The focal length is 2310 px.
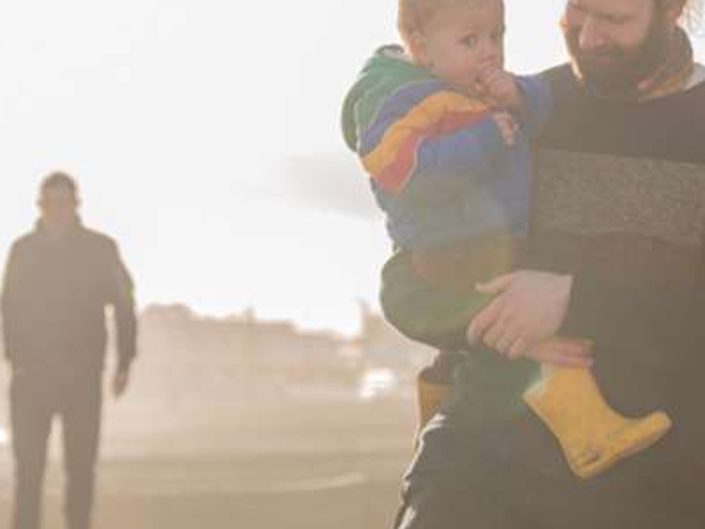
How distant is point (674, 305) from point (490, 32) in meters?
0.51

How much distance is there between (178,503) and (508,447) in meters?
26.9

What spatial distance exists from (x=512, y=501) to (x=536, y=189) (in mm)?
497

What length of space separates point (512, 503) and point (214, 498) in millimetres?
27486

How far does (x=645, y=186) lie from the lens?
368 centimetres

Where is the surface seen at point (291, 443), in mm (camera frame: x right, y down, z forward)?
(-1696, 4990, 64570)

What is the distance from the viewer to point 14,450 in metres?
11.9

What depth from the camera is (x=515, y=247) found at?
3.66 meters

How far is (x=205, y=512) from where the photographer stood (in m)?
29.6

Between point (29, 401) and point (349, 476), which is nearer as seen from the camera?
point (29, 401)

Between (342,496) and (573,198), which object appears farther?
(342,496)

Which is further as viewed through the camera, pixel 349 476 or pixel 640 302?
pixel 349 476

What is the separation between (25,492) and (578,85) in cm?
833

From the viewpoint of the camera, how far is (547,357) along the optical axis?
357 cm

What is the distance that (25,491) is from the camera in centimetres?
1174

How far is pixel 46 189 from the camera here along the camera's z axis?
11.4m

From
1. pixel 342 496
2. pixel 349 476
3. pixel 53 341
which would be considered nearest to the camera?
pixel 53 341

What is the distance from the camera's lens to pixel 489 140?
357 cm

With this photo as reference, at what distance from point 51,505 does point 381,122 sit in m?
27.5

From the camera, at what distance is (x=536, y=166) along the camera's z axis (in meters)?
3.69

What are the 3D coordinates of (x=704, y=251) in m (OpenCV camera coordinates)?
(0.55, -0.02, 3.71)

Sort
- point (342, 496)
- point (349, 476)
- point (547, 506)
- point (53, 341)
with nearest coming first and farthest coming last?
point (547, 506) < point (53, 341) < point (342, 496) < point (349, 476)

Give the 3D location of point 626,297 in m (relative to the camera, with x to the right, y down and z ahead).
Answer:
(0.42, 0.05, 3.60)
